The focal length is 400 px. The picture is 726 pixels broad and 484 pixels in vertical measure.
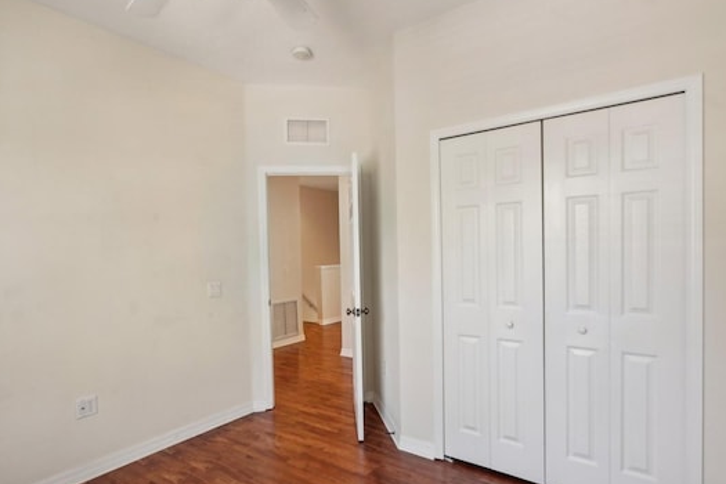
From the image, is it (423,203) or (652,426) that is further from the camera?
(423,203)

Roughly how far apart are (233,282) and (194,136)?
3.89 ft

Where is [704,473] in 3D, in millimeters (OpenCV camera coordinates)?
(1515, 1033, 1823)

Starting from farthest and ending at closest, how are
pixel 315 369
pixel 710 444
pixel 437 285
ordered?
pixel 315 369 → pixel 437 285 → pixel 710 444

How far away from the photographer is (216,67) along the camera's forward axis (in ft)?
10.0

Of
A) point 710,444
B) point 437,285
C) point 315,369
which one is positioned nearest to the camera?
point 710,444

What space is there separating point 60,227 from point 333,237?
5.67 metres

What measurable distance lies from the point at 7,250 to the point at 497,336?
2.76 m

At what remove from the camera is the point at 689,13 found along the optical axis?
1862mm

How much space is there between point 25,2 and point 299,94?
185 cm

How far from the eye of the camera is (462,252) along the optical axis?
2451 mm

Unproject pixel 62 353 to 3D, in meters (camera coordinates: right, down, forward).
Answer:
(-1.77, 0.66, 2.23)

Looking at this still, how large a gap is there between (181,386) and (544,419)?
2420 millimetres

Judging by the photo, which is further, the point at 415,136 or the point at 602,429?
the point at 415,136

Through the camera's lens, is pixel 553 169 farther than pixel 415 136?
No

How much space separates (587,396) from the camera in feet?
6.89

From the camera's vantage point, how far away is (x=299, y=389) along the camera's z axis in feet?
12.4

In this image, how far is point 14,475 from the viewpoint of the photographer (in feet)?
6.57

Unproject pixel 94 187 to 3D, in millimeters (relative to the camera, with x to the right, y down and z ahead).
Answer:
(-1685, -341, 2402)

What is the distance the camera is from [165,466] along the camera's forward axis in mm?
2442

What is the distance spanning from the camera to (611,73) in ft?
6.64

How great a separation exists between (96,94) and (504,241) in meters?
2.66

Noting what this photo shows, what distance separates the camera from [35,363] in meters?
2.12
